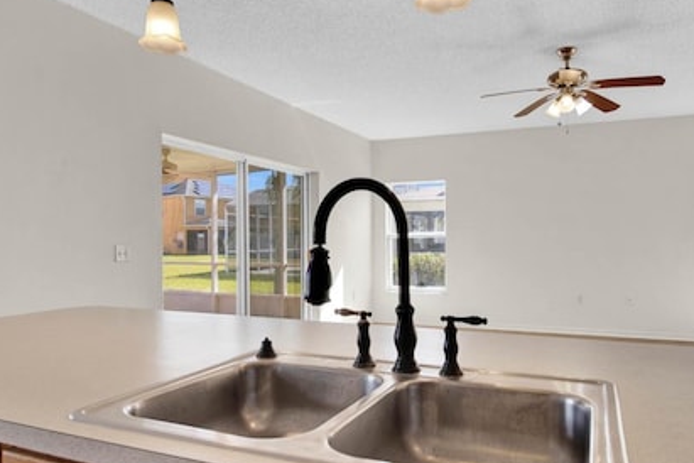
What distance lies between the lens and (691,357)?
1189 mm

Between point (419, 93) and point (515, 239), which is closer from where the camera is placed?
point (419, 93)

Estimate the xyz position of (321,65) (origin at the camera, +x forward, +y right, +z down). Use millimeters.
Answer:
(4162, -193, -1317)

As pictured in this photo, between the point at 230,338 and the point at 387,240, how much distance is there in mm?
5835

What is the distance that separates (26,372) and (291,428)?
1.89ft

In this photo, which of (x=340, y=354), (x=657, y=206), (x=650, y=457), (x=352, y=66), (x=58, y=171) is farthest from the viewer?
(x=657, y=206)

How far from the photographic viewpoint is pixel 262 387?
1.18 metres

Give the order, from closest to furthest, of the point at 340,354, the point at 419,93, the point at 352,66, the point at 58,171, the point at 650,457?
the point at 650,457 → the point at 340,354 → the point at 58,171 → the point at 352,66 → the point at 419,93

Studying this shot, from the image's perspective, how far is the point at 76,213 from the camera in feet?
10.5

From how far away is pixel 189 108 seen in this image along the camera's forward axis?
4.06m

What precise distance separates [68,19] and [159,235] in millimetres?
1442

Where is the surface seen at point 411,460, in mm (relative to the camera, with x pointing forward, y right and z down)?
(967, 125, 442)

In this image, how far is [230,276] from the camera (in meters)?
4.75

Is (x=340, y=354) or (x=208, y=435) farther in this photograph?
(x=340, y=354)

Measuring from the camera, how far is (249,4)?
10.3 ft

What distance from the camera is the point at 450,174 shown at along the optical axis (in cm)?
692

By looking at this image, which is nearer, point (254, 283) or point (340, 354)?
point (340, 354)

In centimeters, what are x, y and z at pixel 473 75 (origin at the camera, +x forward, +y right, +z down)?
(438, 108, -132)

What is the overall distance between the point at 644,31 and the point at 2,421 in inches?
157

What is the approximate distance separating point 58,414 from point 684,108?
642cm

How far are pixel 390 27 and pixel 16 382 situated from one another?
3.05 metres

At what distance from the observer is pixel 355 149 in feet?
22.6

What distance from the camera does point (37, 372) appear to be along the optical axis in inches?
43.7
